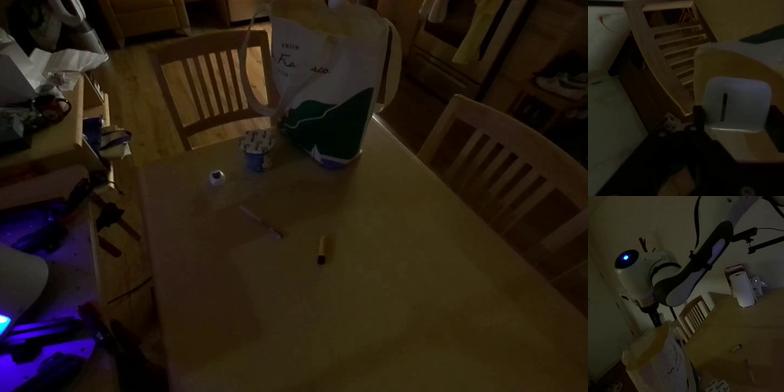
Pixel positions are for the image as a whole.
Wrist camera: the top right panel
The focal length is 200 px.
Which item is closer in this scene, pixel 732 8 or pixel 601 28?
pixel 732 8

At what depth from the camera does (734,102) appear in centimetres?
15.6

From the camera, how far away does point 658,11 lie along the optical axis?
0.79 m

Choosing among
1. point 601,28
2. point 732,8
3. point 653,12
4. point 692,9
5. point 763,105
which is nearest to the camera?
point 763,105

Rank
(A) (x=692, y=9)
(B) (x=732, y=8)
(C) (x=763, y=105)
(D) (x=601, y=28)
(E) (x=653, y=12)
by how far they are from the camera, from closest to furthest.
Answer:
1. (C) (x=763, y=105)
2. (B) (x=732, y=8)
3. (A) (x=692, y=9)
4. (E) (x=653, y=12)
5. (D) (x=601, y=28)

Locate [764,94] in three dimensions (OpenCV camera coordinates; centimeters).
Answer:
(6.2, -0.2, 15.3)

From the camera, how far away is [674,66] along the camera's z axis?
2.431 ft

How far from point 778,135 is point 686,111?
0.48 metres

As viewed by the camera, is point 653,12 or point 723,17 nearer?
point 723,17

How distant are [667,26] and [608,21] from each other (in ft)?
2.96

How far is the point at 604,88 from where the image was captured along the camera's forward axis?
241.1 centimetres

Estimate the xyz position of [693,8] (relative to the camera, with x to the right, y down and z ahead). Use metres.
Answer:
(0.026, -0.300, 0.672)

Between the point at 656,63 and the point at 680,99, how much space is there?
0.15 m

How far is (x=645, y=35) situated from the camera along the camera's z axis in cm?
67.5

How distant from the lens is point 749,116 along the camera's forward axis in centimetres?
15.8

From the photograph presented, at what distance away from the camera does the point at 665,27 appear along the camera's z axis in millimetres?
725

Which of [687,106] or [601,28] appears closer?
[687,106]

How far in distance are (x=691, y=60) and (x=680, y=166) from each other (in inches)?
26.37

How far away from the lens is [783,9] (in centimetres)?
46.8

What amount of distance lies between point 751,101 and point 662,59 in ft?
1.86

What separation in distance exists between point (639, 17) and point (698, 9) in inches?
7.69

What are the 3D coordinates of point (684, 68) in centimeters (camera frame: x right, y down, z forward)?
(-0.3, -10.8, 72.6)

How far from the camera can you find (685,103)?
2.045ft
